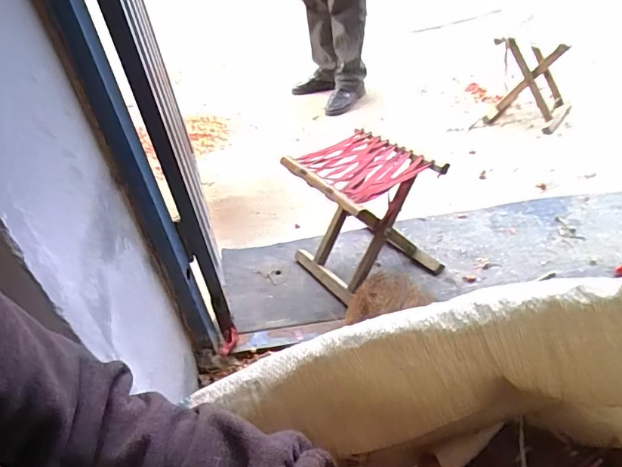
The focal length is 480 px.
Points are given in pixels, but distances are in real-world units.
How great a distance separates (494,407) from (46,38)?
0.599m

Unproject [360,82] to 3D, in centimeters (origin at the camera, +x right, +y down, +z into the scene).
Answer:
(20.9, -63.8, 202.5)

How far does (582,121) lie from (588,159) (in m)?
0.296

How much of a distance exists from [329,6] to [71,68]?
5.695ft

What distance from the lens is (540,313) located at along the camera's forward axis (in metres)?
0.304

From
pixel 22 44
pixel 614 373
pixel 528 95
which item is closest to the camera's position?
pixel 614 373

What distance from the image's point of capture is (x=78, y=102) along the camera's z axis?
0.602 meters

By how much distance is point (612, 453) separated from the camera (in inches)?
13.97

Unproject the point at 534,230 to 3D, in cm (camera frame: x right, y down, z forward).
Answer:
(58.2, -0.9, 125.0)

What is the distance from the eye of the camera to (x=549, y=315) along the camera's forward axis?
0.991 ft

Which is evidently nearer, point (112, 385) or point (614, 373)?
point (614, 373)

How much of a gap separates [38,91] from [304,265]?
30.01 inches

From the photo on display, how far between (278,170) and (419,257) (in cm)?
63.6

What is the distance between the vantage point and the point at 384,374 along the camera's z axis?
0.360 metres

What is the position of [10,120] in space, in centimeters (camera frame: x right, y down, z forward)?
(-28.5, -10.7, 45.1)

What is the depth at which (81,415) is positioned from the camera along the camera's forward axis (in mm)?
309

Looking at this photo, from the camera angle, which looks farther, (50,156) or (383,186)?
(383,186)

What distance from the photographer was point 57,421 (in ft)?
0.888

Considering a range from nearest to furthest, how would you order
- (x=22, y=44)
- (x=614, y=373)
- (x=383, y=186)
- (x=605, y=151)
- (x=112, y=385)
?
1. (x=614, y=373)
2. (x=112, y=385)
3. (x=22, y=44)
4. (x=383, y=186)
5. (x=605, y=151)

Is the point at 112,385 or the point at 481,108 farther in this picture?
the point at 481,108

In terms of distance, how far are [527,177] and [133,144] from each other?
1.207 meters

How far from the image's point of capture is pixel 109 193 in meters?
0.665

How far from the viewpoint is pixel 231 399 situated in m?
0.391
